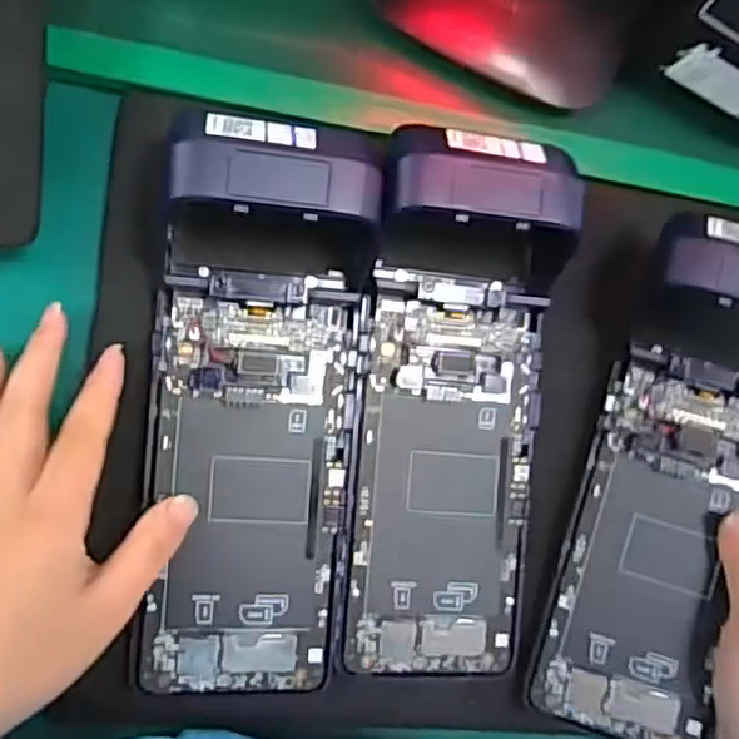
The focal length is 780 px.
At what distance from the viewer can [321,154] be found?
0.28m

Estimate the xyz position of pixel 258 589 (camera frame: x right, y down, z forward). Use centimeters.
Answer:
(-4.4, 8.8, 31.2)

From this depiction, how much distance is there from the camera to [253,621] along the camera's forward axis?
31.1cm

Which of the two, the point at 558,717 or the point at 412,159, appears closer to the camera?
the point at 412,159

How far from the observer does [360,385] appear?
32.3cm

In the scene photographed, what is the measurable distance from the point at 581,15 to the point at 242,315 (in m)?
0.20

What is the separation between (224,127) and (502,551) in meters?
0.20

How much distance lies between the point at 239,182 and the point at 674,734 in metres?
0.28

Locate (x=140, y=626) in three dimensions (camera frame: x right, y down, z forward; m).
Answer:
(-0.088, 0.099, 0.302)

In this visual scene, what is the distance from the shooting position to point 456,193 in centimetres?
29.4

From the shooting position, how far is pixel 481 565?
1.089ft

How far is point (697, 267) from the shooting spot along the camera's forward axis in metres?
0.32

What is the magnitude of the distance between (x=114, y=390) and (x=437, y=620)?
6.36 inches

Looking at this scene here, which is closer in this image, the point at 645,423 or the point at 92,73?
the point at 92,73

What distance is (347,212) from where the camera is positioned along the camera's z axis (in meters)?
0.28

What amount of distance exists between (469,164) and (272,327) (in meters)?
0.10

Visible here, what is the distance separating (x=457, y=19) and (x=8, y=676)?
1.059 ft

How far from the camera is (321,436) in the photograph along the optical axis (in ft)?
1.04

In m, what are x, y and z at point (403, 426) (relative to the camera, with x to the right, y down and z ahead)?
(0.014, 0.024, 0.325)

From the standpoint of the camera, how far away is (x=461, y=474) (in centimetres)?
33.1
